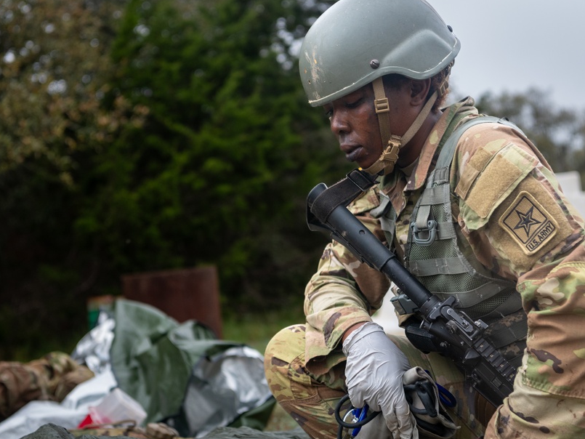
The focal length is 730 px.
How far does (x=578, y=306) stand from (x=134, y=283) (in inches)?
219

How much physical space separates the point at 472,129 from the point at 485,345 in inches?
26.3

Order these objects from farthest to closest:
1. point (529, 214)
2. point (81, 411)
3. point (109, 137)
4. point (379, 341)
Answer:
point (109, 137), point (81, 411), point (379, 341), point (529, 214)

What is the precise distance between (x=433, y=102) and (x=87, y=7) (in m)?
10.6

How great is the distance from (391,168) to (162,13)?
25.4 feet

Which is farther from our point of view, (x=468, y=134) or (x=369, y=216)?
(x=369, y=216)

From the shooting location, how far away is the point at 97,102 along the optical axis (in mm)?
8508

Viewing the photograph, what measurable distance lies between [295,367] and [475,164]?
1040 mm

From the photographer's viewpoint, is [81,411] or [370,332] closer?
[370,332]

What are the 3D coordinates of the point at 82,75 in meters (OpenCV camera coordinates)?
(-2.67, -1.82, 9.23)

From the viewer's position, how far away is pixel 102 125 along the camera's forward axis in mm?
8435

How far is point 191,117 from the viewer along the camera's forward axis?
9.51 m

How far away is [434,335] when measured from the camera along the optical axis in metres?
2.31

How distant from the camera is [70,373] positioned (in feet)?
14.6

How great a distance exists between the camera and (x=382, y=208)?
8.76ft

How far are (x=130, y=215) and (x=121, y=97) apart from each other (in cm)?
141

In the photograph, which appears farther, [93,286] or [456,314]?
[93,286]

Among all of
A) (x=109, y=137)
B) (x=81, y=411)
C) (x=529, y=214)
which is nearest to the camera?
(x=529, y=214)

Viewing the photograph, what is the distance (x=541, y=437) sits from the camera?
1.95 m

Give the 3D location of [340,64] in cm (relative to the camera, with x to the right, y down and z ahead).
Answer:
(16, -52, 247)

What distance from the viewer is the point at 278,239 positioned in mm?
11010

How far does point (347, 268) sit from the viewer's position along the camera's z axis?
281 cm

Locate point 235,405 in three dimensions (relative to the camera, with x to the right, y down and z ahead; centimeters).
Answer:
(-31, 101, 399)
